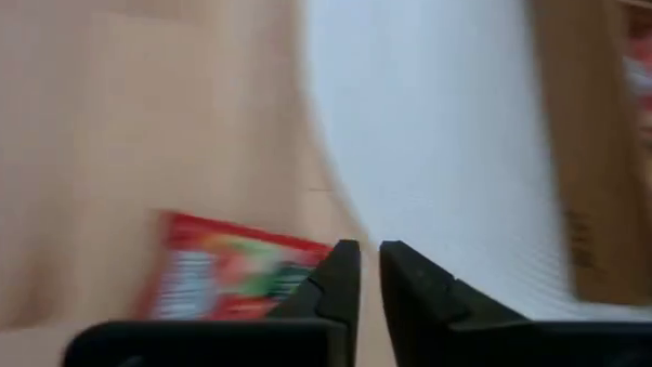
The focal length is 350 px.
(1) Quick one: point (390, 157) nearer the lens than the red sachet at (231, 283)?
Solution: nope
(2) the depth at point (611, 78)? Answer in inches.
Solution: 7.2 inches
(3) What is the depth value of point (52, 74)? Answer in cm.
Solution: 14.4 centimetres
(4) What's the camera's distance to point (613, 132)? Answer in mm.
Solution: 180 millimetres
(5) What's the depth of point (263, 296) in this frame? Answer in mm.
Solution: 148 millimetres
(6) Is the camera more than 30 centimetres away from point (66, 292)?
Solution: nope
